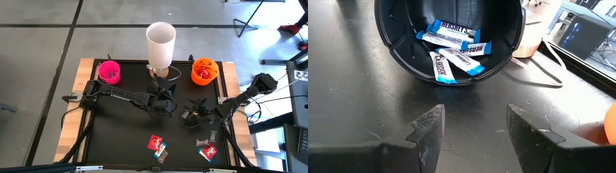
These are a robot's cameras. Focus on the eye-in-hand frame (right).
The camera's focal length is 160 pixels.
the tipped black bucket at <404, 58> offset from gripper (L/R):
left by 9.2 centimetres
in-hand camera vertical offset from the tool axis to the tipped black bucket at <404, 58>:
up by 1.4 centimetres
